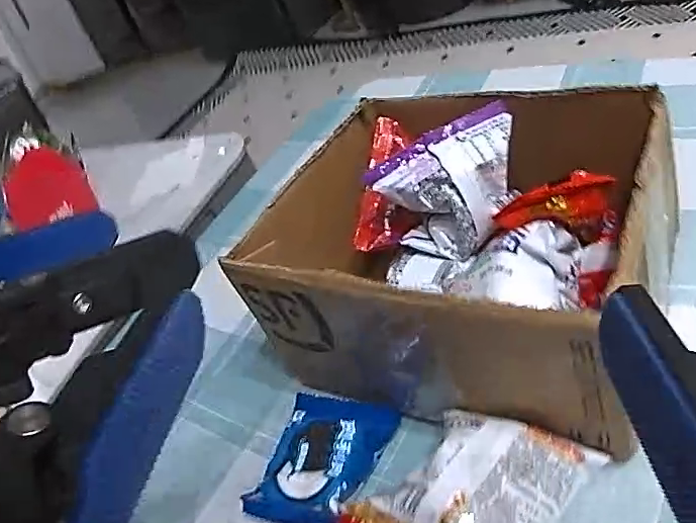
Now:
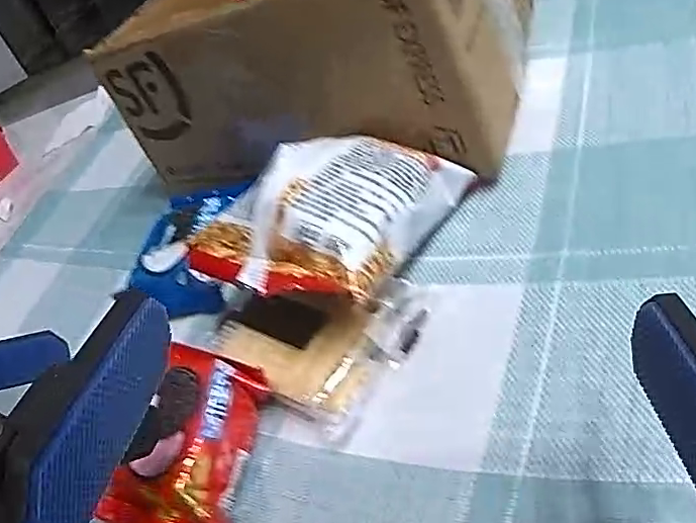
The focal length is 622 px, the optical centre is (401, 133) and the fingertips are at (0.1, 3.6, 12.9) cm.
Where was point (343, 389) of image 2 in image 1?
out of view
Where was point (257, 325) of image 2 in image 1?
out of view
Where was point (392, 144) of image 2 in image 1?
[544, 434]
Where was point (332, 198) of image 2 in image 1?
[492, 515]
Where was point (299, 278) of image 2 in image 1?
out of view
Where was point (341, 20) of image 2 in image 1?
[519, 340]
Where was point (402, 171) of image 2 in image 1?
[554, 476]
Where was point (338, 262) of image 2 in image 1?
out of view
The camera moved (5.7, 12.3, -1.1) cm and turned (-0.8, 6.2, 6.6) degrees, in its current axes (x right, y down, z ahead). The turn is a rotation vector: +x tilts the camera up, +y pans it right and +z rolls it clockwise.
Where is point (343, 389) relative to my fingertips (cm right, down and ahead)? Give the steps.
Same point in image 1: out of view, so can't triangulate
Depth ≈ 21.8 cm
Right of the camera ≈ -2.2 cm
Down from the camera ≈ 9.6 cm
From the fingertips = (right, down, depth) - fingertips = (-2.2, 9.6, 21.8) - (0.1, 3.6, 12.9) = (-2.3, 6.0, 8.9) cm
Would closing now pinch that exact spot? no
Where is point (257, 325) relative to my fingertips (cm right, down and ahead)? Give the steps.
Same point in image 1: out of view, so can't triangulate
Depth ≈ 24.9 cm
Right of the camera ≈ -6.1 cm
Down from the camera ≈ 8.1 cm
From the fingertips = (right, down, depth) - fingertips = (-6.1, 8.1, 24.9) - (0.1, 3.6, 12.9) = (-6.2, 4.5, 12.0) cm
Would closing now pinch that exact spot? no
